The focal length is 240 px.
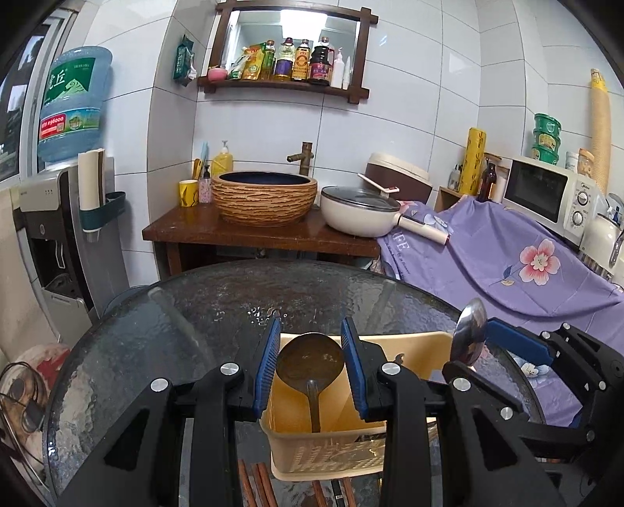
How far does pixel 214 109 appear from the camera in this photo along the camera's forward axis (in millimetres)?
873

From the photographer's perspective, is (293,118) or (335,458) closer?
(335,458)

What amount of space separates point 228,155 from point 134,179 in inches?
17.23

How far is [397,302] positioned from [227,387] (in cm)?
46.2

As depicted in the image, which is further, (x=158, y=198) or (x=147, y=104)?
(x=158, y=198)

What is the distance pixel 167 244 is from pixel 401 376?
814 mm

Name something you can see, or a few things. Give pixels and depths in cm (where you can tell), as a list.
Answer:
- purple flowered cloth (507, 265): 62.5 cm
- woven basin (265, 199): 68.0 cm
- round dark glass table (175, 332)
- beige plastic utensil basket (323, 456): 11.3 cm
- dull metal spoon (309, 362): 12.0 cm
- lidded white pan (359, 210): 70.0 cm

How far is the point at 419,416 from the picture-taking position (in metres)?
0.05

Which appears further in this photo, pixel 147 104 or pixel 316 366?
pixel 147 104

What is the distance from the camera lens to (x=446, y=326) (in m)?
0.42

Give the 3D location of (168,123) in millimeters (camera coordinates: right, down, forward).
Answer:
(-537, -519, 666)

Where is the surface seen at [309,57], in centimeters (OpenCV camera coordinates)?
(-1.1, -86.1, 73.5)

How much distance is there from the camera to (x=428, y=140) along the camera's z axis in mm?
1012

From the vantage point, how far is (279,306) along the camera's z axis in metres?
0.42

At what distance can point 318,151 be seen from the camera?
101.8 centimetres

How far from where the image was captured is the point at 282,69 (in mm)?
751

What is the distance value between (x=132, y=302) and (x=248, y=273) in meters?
0.26

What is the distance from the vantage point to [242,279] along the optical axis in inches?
19.12
